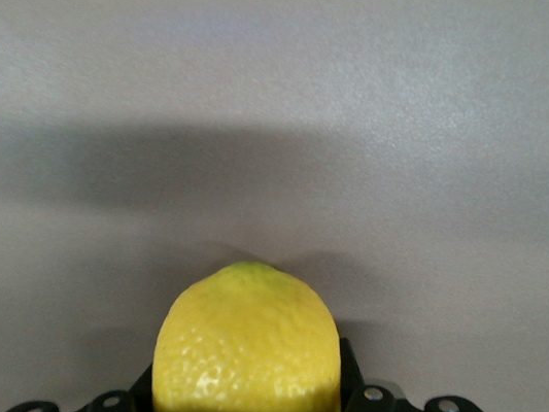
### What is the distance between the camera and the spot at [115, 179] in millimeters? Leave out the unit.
151

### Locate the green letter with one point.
Not in this picture.

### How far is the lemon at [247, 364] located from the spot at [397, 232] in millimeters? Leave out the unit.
79

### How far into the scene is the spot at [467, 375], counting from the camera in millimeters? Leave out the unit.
160

